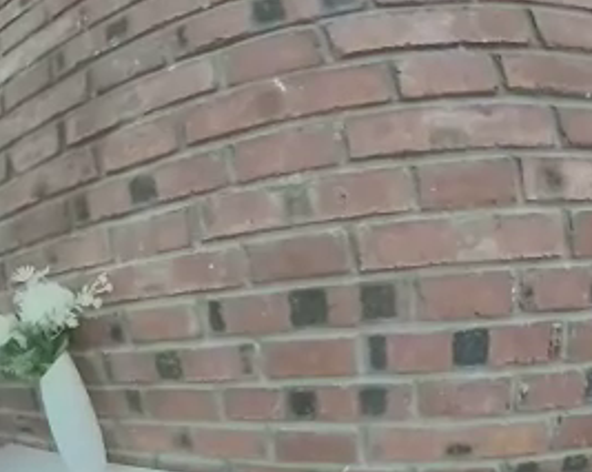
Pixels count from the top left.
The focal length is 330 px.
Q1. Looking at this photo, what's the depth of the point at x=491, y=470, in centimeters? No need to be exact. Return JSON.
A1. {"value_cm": 35}

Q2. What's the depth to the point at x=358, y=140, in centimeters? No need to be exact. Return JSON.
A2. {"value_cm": 38}

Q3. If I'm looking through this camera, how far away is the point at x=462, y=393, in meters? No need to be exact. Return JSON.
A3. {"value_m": 0.36}

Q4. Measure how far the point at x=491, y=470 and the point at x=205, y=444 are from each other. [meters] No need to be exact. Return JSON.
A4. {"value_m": 0.39}

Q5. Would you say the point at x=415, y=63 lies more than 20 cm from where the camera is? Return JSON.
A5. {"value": true}

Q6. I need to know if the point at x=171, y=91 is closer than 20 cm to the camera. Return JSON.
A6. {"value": false}

